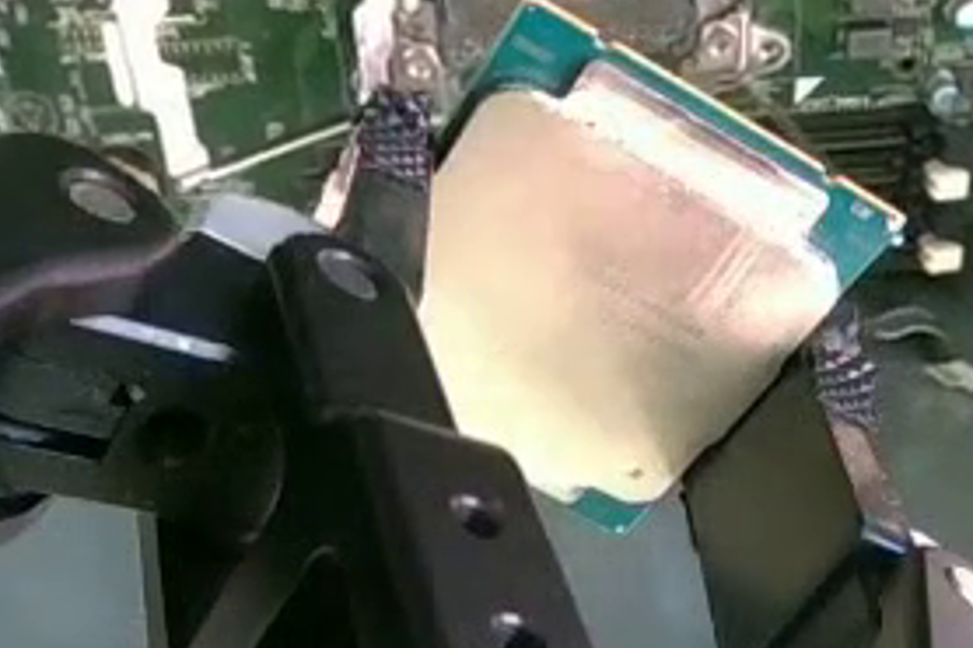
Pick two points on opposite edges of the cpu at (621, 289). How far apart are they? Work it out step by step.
Real size: about 4.2 cm
Opposite edges: (432, 176), (771, 380)
Size in the image = sqrt((771 - 432)^2 + (380 - 176)^2) = 396 px
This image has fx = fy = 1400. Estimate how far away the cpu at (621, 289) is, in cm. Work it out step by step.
Distance = focal length * real size / size in the image = 1400 * 4.2 / 396 = 14.8 cm
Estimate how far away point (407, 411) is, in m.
0.098
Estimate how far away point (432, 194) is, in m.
0.138
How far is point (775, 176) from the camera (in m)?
0.140
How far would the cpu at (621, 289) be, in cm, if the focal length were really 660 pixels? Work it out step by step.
Distance = focal length * real size / size in the image = 660 * 4.2 / 396 = 7.0 cm
